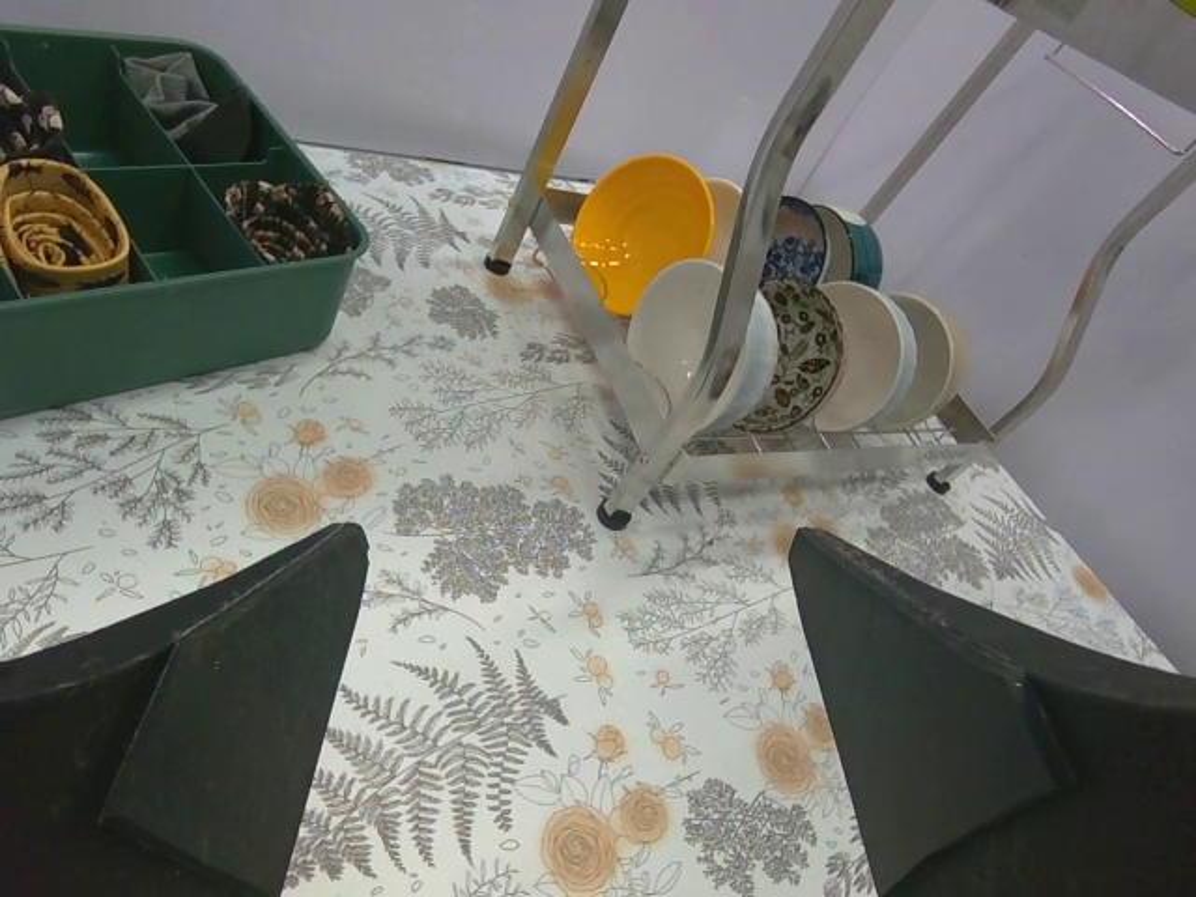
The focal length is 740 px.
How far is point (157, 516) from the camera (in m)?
0.371
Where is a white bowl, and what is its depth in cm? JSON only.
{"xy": [873, 382], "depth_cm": 54.6}
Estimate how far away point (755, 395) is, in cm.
46.6
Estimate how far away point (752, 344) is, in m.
0.450
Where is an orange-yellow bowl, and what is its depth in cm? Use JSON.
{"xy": [645, 219], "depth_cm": 57.4}
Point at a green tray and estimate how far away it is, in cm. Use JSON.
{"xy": [206, 307], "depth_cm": 38.9}
